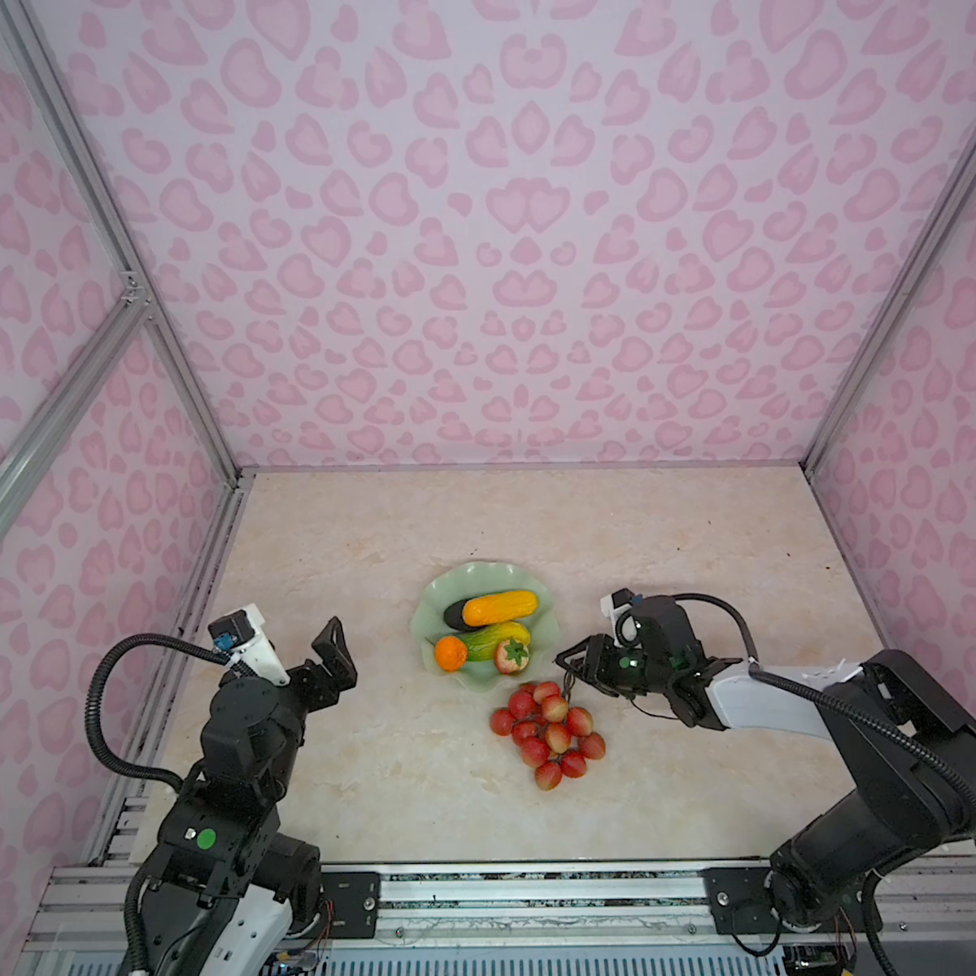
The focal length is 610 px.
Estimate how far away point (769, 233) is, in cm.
92.2
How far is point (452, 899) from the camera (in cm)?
76.3
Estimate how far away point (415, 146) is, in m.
0.834
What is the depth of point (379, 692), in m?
0.934
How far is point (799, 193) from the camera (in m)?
0.878
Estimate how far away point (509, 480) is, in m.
1.211
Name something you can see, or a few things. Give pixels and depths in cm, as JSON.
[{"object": "aluminium base rail", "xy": [964, 915], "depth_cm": 74.2}, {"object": "left diagonal aluminium frame bar", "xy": [131, 309], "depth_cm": 90.4}]
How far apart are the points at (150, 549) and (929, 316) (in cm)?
129.2
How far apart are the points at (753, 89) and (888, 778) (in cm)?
81.9
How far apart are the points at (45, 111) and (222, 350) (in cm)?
38.4
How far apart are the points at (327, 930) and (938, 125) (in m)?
1.289
